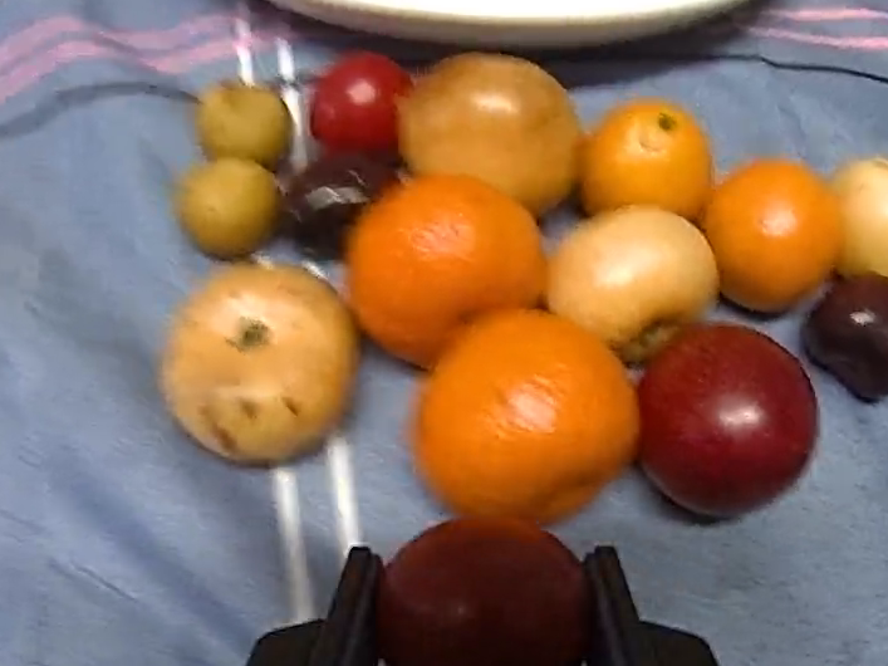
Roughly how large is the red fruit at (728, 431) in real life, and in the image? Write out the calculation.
Physical size ≈ 4.1 cm
Edge pixels: (725, 324), (732, 515)
Size in pixels = √((732 − 725)² + (515 − 324)²) = 191 px
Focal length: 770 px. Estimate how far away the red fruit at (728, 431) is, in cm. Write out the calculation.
Depth = focal length × physical size ÷ size in pixels = 770 × 4.1 ÷ 191 = 16.5 cm
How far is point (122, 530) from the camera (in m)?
0.162
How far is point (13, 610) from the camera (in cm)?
15.2
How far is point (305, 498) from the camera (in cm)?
17.0
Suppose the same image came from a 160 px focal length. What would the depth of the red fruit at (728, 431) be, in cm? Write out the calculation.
Depth = focal length × physical size ÷ size in pixels = 160 × 4.1 ÷ 191 = 3.4 cm
